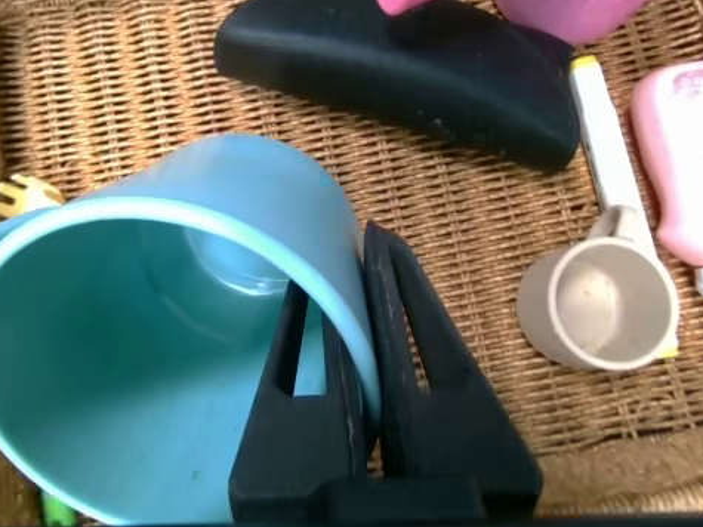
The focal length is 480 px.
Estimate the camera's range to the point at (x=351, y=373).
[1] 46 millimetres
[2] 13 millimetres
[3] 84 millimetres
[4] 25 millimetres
3

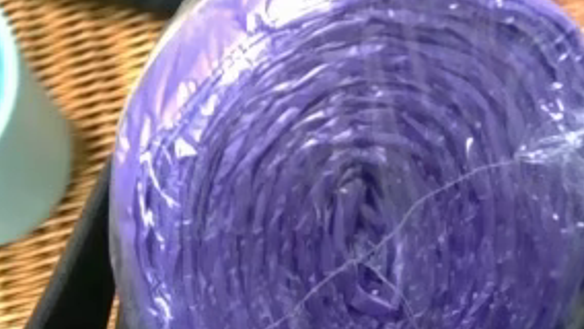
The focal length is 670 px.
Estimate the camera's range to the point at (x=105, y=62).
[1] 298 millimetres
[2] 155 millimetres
1

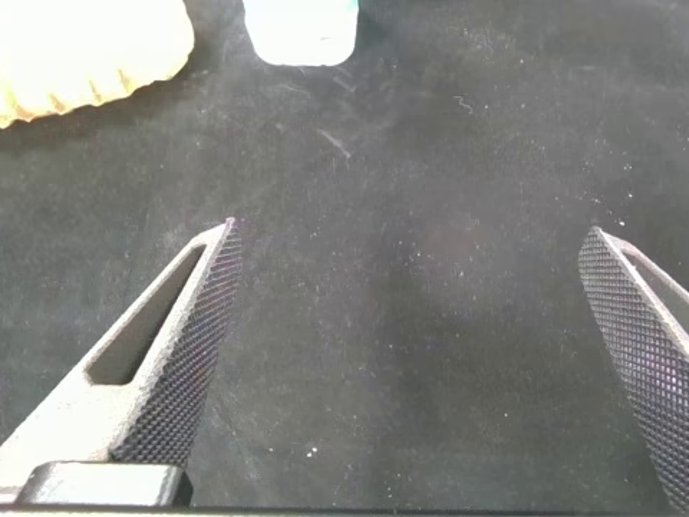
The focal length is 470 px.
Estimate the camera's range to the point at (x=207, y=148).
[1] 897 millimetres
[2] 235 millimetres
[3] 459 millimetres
2

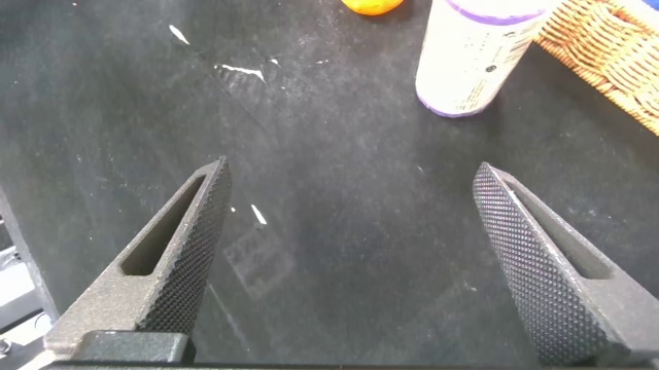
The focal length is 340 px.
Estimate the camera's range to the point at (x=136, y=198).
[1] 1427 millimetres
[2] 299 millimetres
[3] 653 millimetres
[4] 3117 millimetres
2

